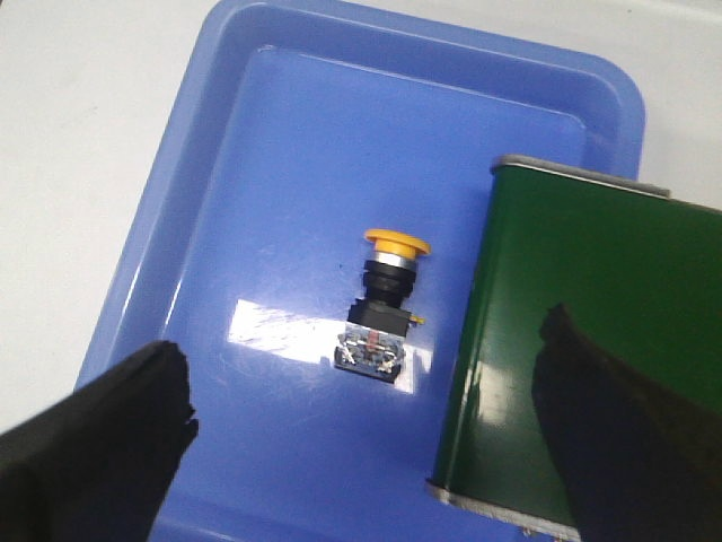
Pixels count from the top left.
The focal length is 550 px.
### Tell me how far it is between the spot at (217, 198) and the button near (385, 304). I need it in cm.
12.1 cm

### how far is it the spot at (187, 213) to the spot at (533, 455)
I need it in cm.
21.7 cm

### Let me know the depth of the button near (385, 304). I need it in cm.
29.0 cm

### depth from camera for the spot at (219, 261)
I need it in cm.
32.3 cm

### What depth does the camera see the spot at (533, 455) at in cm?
23.4 cm

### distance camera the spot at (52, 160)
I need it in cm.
33.8 cm

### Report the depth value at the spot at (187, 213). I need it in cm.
31.7 cm

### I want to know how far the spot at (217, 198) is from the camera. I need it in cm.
33.0 cm

